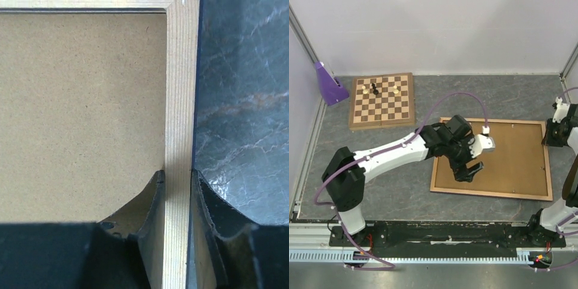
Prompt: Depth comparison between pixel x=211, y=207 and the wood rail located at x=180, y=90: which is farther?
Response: The wood rail located at x=180, y=90

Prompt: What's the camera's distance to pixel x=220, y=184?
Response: 190 mm

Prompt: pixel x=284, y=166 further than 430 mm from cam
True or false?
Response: False

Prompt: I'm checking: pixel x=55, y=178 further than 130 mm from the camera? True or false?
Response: True

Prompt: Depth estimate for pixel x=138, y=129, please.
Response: 177 mm

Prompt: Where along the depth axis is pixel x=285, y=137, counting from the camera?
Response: 169 mm

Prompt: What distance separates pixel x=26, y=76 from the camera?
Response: 184 mm

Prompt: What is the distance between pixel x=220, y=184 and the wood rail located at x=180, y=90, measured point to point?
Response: 88 mm

